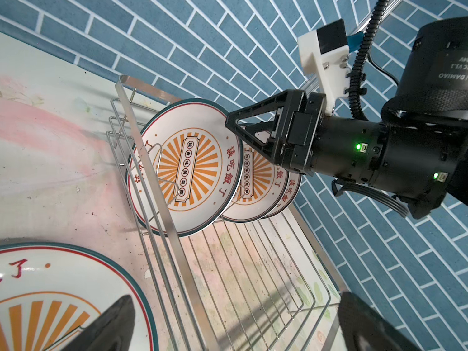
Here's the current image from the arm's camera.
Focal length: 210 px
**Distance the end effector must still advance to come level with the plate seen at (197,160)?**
about 0.208 metres

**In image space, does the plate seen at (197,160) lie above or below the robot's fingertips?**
above

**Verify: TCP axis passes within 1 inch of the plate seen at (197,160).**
no

